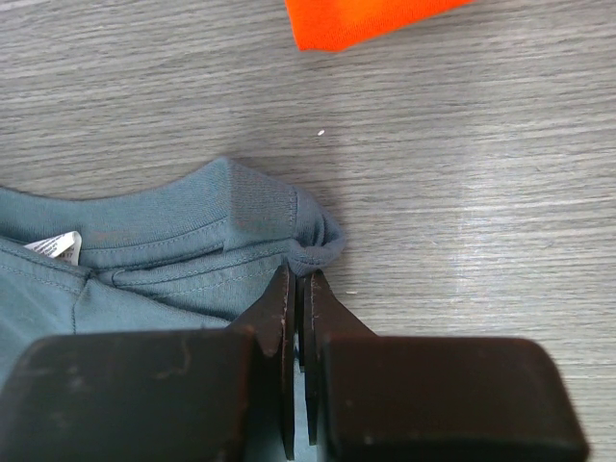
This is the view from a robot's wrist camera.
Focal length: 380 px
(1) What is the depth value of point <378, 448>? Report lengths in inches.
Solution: 1.1
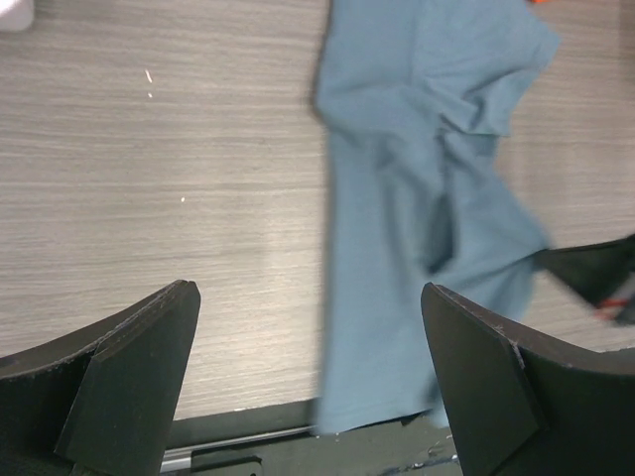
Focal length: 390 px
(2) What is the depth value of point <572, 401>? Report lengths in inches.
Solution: 2.5
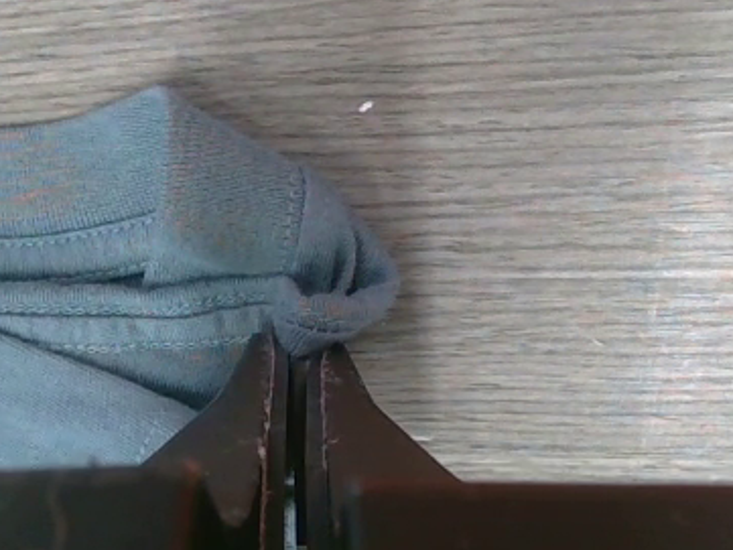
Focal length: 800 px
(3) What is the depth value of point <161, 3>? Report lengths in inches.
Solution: 5.5
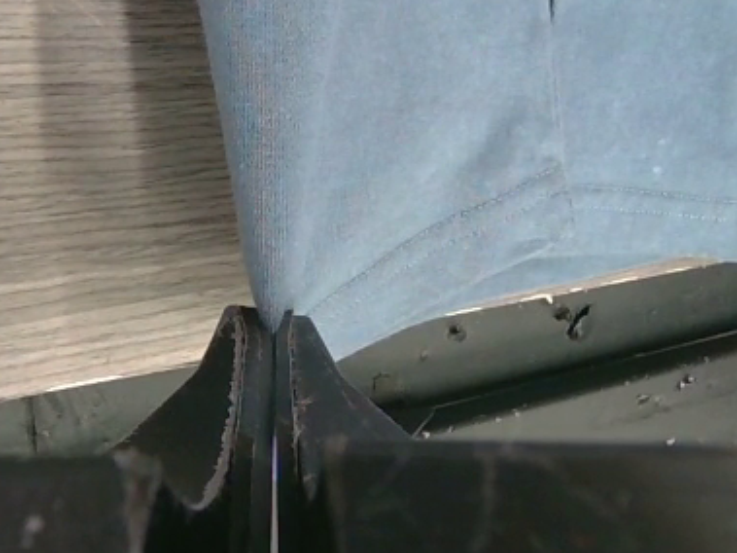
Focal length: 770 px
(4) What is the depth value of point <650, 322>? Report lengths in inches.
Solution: 12.3
